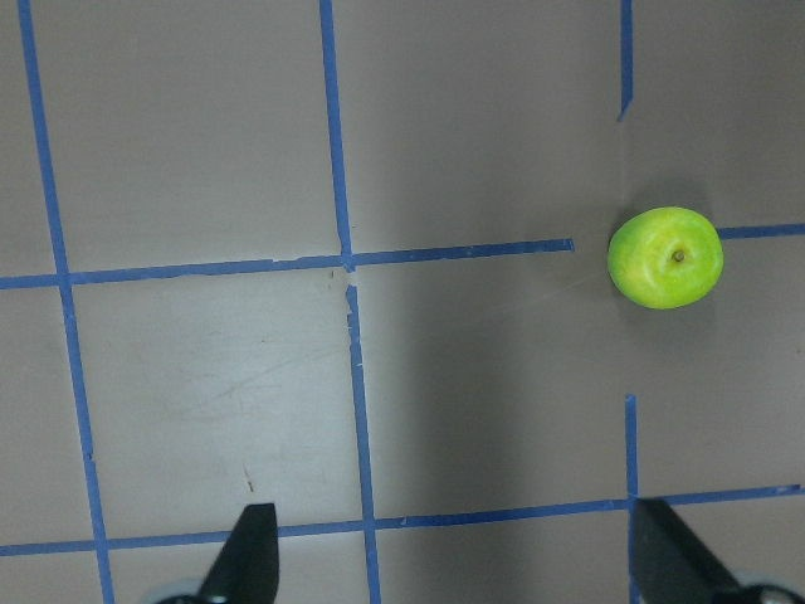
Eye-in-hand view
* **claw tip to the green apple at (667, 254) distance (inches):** 13.6
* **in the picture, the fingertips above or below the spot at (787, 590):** above
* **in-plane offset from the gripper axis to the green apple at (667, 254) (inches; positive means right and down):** [7.1, -2.5]
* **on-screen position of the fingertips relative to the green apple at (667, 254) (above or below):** below
